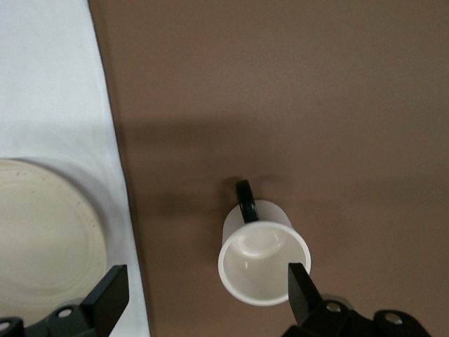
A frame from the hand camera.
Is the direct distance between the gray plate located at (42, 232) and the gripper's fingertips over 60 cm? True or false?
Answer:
false
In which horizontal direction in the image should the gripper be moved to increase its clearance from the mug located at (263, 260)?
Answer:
left
